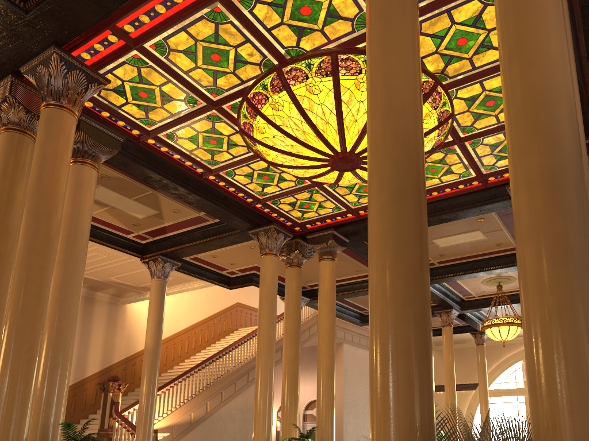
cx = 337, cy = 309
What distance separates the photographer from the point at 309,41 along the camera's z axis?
555 centimetres

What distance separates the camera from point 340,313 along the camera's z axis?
16920 mm

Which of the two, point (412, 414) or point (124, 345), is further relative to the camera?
point (124, 345)

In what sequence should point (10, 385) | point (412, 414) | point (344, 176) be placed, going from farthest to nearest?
point (344, 176), point (10, 385), point (412, 414)

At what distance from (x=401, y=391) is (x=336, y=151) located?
4846 millimetres

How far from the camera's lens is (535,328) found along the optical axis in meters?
2.29

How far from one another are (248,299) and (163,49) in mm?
16554

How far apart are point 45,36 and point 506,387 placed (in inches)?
872

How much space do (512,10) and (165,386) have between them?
1183 centimetres

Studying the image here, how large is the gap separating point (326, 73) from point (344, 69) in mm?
203

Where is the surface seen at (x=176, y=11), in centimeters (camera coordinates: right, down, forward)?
(-166, -307, 515)

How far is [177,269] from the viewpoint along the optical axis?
40.5ft

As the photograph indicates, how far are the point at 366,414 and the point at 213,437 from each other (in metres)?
9.44

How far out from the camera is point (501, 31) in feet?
9.03

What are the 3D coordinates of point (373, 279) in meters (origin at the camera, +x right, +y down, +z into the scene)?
(0.22, -0.17, 2.79)

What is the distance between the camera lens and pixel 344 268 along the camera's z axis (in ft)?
43.2

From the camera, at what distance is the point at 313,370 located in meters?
21.5

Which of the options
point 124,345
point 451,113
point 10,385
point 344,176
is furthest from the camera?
point 124,345

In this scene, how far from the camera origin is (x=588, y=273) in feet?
7.45

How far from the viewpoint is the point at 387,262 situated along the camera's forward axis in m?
2.74

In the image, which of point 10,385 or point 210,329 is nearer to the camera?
point 10,385

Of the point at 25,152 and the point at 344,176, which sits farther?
the point at 344,176

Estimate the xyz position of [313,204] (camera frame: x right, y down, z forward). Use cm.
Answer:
(-41, -199, 945)
